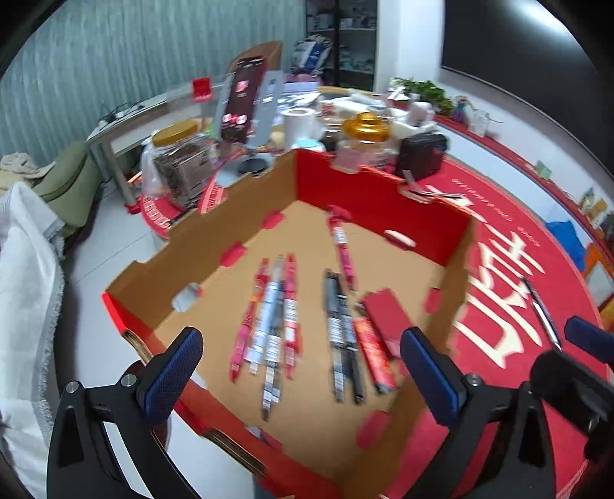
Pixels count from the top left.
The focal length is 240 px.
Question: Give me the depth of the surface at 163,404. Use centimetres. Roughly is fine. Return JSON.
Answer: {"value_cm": 6}

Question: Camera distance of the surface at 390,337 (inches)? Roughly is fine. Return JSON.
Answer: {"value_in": 8}

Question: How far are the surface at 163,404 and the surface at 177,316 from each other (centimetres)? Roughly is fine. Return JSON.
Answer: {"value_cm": 19}

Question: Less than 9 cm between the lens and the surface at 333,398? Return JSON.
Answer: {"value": false}

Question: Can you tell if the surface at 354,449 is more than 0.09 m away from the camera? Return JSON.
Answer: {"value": true}

